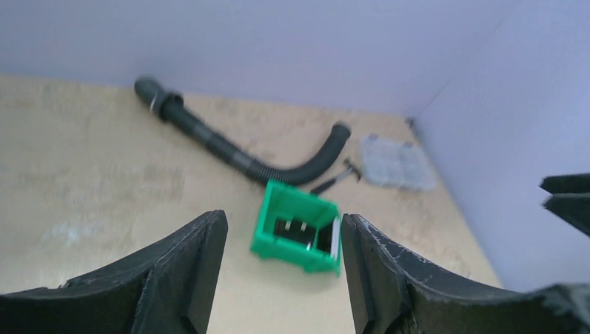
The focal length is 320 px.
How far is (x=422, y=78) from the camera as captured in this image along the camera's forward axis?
93.0 cm

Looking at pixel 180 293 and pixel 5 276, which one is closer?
pixel 180 293

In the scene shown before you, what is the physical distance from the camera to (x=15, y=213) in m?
0.48

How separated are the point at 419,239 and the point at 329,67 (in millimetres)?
479

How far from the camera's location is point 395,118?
3.368 ft

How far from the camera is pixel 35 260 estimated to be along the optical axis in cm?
45.5

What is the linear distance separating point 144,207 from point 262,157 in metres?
0.27

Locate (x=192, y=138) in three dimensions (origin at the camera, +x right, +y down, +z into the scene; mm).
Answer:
(-211, -60, 661)

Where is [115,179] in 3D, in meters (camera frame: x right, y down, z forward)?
(-0.320, 0.022, 0.568)

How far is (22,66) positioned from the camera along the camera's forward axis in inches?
24.40

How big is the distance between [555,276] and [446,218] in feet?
0.84

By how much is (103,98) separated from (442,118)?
92.0 cm

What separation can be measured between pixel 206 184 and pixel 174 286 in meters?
0.56

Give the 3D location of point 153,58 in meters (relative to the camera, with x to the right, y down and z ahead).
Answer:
(-0.300, -0.231, 0.675)

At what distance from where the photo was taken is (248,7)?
638mm

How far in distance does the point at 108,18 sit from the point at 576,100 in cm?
96.2

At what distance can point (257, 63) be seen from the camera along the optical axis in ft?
2.46

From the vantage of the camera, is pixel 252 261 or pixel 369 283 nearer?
pixel 369 283

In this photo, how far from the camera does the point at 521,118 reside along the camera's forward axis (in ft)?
2.50

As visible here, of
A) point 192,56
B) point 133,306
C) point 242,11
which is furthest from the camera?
point 192,56

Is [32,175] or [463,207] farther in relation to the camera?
[463,207]

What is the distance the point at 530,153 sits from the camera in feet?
2.44

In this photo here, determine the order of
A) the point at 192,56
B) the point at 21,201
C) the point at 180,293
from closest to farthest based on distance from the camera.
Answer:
1. the point at 180,293
2. the point at 21,201
3. the point at 192,56
